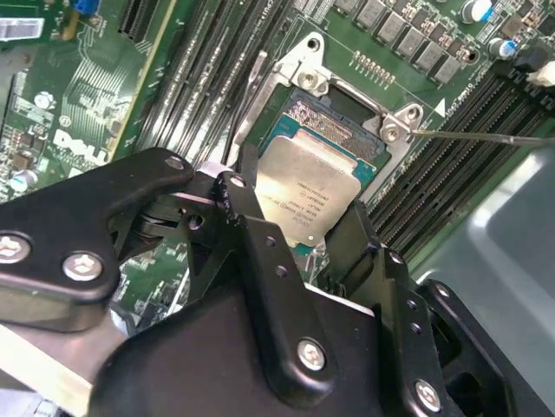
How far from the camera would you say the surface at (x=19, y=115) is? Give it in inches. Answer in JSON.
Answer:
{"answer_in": 6.4}
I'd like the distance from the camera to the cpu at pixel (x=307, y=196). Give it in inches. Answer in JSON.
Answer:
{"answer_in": 5.6}
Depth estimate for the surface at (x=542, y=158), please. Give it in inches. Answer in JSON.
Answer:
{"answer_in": 6.6}
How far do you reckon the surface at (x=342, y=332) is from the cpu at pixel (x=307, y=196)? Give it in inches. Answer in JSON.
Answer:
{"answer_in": 2.8}
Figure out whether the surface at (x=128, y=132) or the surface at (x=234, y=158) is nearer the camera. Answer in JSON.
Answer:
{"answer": "surface at (x=128, y=132)"}
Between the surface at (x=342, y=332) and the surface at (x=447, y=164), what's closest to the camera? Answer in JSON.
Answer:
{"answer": "surface at (x=342, y=332)"}
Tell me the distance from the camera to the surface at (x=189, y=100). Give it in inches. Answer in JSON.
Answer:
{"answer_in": 6.2}
